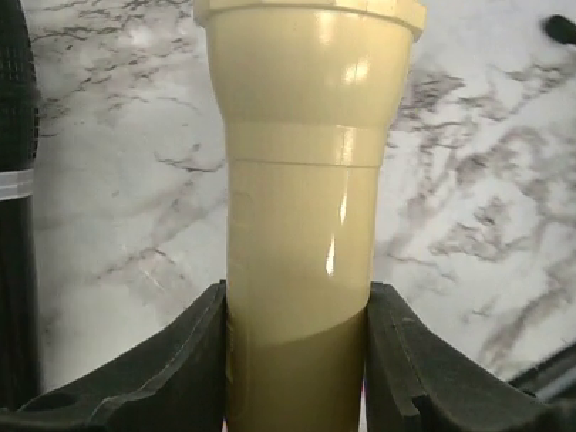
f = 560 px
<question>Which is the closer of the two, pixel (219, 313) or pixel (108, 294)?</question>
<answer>pixel (219, 313)</answer>
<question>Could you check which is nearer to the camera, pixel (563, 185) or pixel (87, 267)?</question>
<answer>pixel (87, 267)</answer>
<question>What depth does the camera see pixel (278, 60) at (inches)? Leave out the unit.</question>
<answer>4.1</answer>
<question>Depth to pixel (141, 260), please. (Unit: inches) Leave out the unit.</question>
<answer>9.5</answer>
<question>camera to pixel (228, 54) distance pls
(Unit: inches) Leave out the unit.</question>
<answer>4.3</answer>
